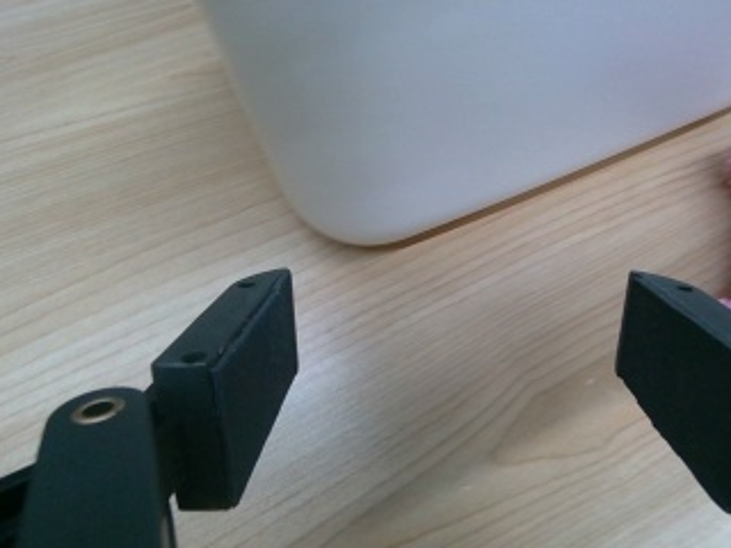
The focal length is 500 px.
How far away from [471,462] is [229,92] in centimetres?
19.5

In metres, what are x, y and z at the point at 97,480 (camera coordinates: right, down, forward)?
(-0.029, 0.022, 0.056)

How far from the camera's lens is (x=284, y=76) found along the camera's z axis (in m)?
0.12

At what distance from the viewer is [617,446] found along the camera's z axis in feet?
0.47

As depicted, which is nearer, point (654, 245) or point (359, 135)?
point (359, 135)

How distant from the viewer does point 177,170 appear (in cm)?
21.6

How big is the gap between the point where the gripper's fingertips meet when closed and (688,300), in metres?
0.05

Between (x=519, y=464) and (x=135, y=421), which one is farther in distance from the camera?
(x=519, y=464)

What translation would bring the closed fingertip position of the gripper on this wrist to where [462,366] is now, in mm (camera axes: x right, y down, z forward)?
(12, 23, 48)

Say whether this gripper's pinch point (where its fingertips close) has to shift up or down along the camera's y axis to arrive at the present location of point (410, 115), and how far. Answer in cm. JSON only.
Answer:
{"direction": "up", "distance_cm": 5.0}

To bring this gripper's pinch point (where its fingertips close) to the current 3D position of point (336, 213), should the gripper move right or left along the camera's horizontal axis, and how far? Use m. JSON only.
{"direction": "left", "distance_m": 0.029}

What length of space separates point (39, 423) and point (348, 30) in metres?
0.15

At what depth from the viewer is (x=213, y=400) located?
0.07m

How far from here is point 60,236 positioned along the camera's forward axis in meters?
0.20

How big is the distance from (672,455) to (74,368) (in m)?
0.19

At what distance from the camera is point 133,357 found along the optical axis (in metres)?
0.17

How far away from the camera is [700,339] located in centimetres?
7.4

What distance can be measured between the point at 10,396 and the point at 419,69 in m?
0.16

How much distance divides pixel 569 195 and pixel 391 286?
82 millimetres

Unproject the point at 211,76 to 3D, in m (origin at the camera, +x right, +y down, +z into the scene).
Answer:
(-0.074, -0.096, 0.247)

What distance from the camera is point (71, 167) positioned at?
0.22 meters

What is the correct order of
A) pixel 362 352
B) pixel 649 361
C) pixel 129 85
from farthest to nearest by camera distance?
pixel 129 85 → pixel 362 352 → pixel 649 361

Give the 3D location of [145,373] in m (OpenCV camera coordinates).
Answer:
(-0.072, 0.033, 0.170)

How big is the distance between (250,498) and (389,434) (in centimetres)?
4.4

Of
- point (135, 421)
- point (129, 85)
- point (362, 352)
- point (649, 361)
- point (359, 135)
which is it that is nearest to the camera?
point (135, 421)

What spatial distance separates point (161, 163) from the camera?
0.22 meters

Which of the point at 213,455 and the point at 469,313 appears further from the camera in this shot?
the point at 469,313
